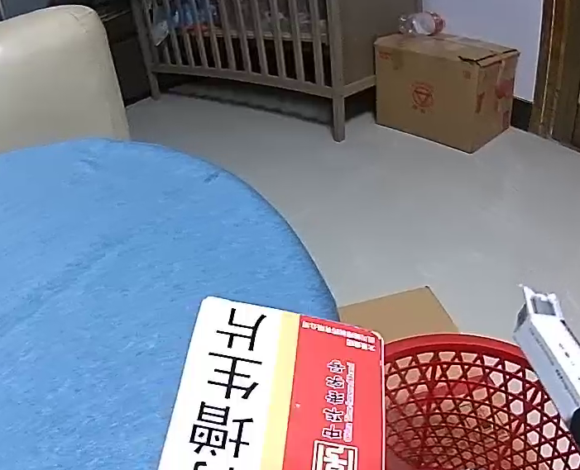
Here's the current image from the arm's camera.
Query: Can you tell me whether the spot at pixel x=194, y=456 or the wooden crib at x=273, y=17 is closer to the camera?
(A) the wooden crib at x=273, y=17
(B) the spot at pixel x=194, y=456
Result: (B)
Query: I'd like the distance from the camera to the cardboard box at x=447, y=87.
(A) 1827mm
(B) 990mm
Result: (A)
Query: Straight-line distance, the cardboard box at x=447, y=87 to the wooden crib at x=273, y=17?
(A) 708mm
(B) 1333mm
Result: (A)
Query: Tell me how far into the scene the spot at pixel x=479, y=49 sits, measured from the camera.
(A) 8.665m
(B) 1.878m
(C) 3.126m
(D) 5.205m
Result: (B)
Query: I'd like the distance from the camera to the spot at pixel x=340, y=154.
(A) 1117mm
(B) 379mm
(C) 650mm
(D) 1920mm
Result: (D)
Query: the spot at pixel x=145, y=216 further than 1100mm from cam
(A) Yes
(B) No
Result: (B)
